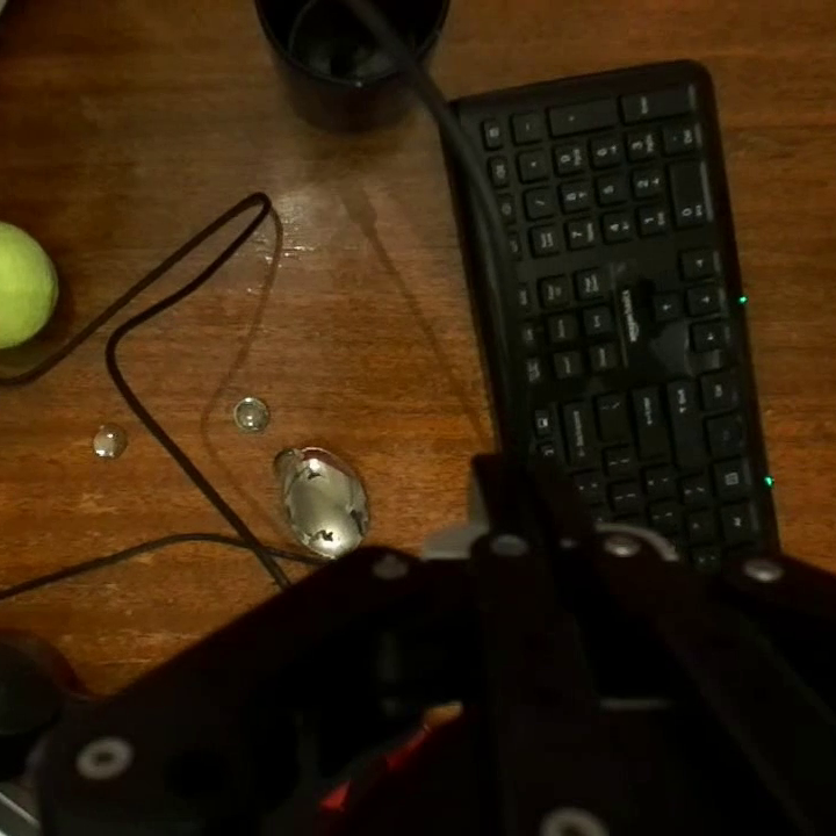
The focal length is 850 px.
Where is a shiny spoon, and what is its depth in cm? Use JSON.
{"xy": [324, 502], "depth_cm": 44.7}
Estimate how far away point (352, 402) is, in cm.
46.5
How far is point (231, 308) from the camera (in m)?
0.458
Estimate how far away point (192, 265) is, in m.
0.456
